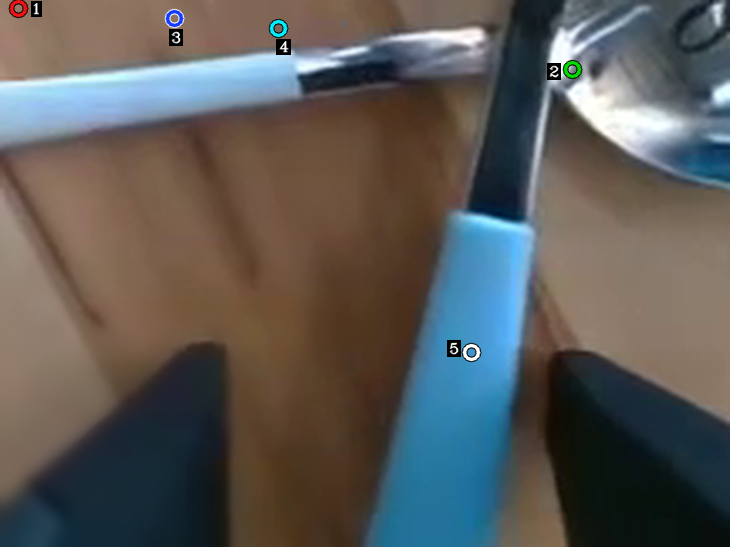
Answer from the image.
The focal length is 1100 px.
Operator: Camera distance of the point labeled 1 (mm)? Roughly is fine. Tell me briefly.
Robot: Looks like 100 mm.
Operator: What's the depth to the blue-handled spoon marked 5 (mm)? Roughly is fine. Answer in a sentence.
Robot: Its depth is about 94 mm.
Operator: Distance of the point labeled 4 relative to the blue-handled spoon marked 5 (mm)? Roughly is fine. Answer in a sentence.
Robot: My estimate is 35 mm.
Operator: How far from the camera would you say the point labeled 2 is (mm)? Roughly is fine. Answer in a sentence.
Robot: The point labeled 2 sits about 97 mm away.
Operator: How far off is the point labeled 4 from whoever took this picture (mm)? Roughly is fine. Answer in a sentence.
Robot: Its depth is about 101 mm.
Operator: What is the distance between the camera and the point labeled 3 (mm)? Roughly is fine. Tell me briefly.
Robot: Roughly 101 mm.
